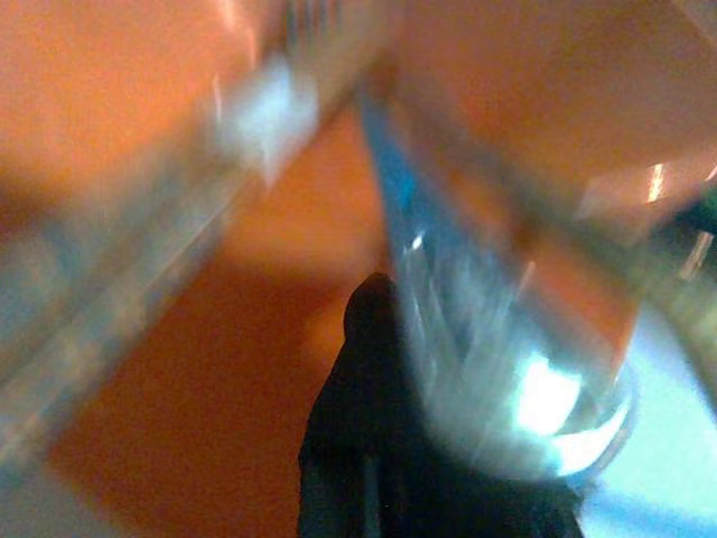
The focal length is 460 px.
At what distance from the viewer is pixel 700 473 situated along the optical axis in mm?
123
